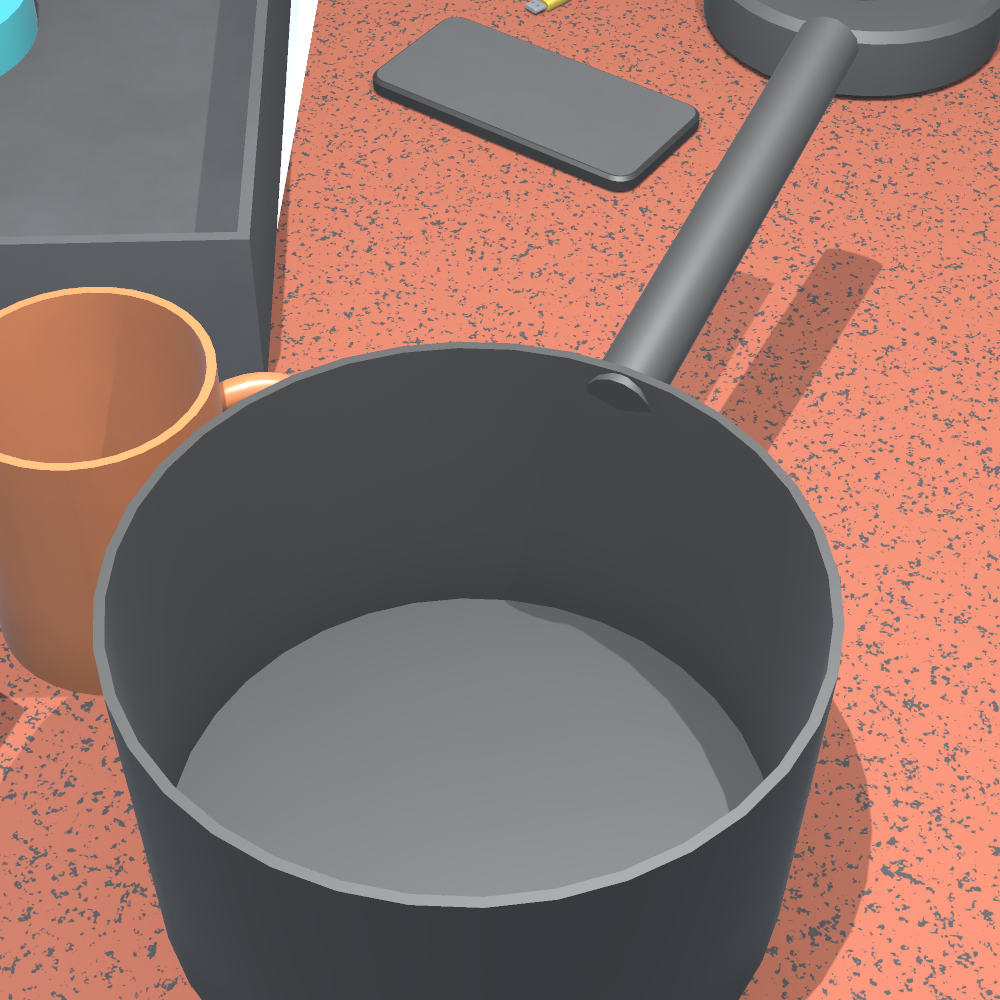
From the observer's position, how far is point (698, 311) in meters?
0.599

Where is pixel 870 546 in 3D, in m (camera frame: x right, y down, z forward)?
(0.132, 0.017, 0.688)

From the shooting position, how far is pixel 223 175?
83.4 centimetres

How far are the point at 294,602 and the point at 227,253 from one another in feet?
0.451

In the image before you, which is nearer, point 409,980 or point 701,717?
point 409,980

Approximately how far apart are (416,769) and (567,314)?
234 millimetres

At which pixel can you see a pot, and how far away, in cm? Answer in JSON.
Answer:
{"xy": [485, 654], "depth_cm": 64.7}

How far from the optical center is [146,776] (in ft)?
1.572

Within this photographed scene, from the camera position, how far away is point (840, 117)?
2.864 ft

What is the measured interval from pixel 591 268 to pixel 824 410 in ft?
0.397

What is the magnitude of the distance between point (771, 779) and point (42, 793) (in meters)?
0.252

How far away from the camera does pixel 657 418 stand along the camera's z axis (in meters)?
0.583

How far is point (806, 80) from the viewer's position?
646mm

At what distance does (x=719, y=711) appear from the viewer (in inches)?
24.83

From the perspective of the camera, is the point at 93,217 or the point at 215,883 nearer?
the point at 215,883

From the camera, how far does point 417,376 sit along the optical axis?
23.34 inches

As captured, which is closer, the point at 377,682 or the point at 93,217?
the point at 377,682

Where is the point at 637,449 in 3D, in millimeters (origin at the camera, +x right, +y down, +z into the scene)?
(42, -16, 596)
